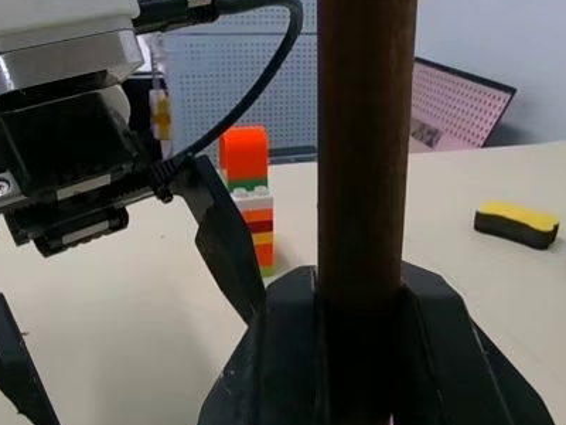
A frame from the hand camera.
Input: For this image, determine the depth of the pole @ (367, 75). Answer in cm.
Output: 7.0 cm
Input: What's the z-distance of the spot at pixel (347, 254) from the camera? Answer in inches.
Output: 3.0 in
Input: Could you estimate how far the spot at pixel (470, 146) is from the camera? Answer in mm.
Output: 922 mm
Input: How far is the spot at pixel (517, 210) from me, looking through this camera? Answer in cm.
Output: 51.6 cm
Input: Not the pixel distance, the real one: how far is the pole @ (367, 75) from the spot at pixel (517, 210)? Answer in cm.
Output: 49.3 cm
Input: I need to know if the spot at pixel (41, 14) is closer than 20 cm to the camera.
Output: yes
